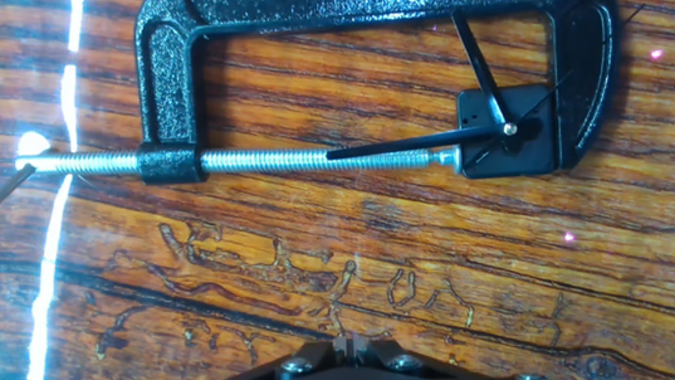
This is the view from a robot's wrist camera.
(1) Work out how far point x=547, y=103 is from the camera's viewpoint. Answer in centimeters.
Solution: 32.6cm.
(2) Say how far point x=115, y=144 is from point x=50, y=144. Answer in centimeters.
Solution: 4.3cm.
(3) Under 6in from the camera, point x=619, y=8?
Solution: No.
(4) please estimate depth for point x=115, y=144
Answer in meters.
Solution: 0.379m.
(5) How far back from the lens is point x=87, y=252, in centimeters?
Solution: 38.9cm.
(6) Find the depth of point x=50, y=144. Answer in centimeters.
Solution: 38.4cm.
